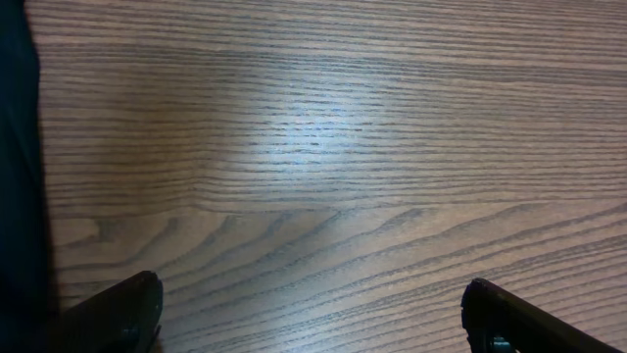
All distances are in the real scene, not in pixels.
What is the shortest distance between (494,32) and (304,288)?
0.200 m

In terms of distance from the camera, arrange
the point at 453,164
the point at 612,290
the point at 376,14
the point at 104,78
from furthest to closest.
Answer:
the point at 612,290 → the point at 453,164 → the point at 376,14 → the point at 104,78

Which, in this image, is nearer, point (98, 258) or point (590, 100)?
point (98, 258)

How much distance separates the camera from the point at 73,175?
0.162 metres

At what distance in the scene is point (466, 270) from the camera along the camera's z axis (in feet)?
0.705

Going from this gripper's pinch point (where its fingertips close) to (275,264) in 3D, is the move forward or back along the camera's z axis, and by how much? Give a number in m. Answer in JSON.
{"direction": "forward", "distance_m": 0.093}

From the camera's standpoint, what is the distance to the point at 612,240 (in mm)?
238

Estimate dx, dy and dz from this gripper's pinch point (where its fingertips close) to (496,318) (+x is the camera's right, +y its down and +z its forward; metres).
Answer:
(0.047, 0.002, -0.016)

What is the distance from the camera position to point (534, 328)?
6.6cm

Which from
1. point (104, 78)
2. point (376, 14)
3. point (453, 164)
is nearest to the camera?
point (104, 78)

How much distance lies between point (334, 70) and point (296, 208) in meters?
0.083

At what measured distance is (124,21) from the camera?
6.27 inches

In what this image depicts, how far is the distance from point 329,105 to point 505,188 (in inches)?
5.24

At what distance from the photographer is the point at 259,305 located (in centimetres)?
18.9

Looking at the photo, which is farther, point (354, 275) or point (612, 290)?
point (612, 290)

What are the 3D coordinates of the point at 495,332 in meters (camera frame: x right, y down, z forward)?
(0.046, 0.040, 0.080)

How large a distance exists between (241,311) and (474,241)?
6.20 inches

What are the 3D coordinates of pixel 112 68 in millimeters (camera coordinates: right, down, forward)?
(-103, -55, 160)

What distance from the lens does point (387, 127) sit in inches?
7.59

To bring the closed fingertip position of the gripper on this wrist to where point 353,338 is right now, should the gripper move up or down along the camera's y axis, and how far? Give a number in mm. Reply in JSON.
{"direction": "down", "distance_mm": 70}

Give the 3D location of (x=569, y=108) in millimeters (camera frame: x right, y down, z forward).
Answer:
(176, -48, 217)

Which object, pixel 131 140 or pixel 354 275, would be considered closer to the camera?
pixel 131 140

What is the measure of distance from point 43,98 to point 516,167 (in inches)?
10.99

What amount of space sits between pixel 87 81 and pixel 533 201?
28.1cm

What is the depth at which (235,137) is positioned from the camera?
176 millimetres

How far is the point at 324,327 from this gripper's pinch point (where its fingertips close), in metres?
0.120

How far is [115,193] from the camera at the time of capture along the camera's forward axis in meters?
0.167
